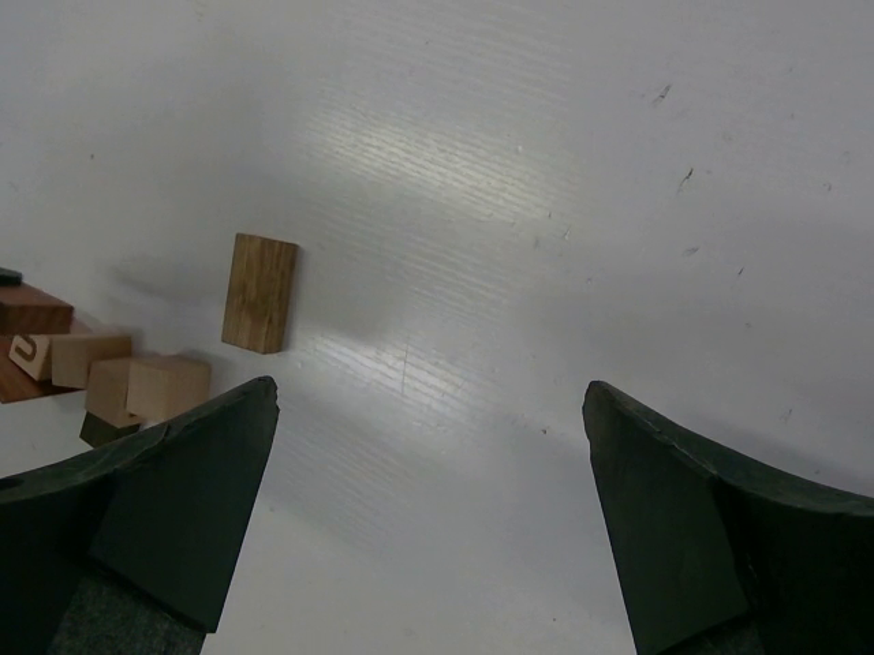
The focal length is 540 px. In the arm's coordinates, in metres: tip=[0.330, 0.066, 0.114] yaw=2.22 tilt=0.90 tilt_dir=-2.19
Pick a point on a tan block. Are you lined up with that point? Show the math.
Tan block: pixel (111, 374)
Going straight down, the gripper lands at: (517, 358)
Error right in the picture ≈ -0.222 m
Error up in the picture ≈ -0.013 m
Picture right, in the arm's axes = (cos(yaw), sin(yaw)) = (cos(2.22), sin(2.22)) = (-0.605, 0.797)
Picture up, in the arm's axes = (-sin(yaw), cos(yaw)) = (-0.797, -0.605)
Move = error right × picture right + error up × picture up = -0.222 × (-0.605, 0.797) + (-0.013) × (-0.797, -0.605) = (0.145, -0.169) m
Target = tip + move = (0.330, 0.066) + (0.145, -0.169) = (0.475, -0.103) m
Distance to move = √(0.145² + (-0.169)²) = 0.223 m
Lined up (within 0.02 m)? 0.223 ≥ 0.02, so no
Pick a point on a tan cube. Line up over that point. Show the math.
Tan cube: pixel (32, 351)
Going straight down, the gripper lands at: (517, 358)
Error right in the picture ≈ -0.287 m
Error up in the picture ≈ -0.002 m
Picture right, in the arm's axes = (cos(yaw), sin(yaw)) = (cos(2.22), sin(2.22)) = (-0.605, 0.797)
Picture up, in the arm's axes = (-sin(yaw), cos(yaw)) = (-0.797, -0.605)
Move = error right × picture right + error up × picture up = -0.287 × (-0.605, 0.797) + (-0.002) × (-0.797, -0.605) = (0.175, -0.228) m
Target = tip + move = (0.330, 0.066) + (0.175, -0.228) = (0.505, -0.162) m
Distance to move = √(0.175² + (-0.228)²) = 0.287 m
Lined up already (within 0.02 m)? 0.287 ≥ 0.02, so no
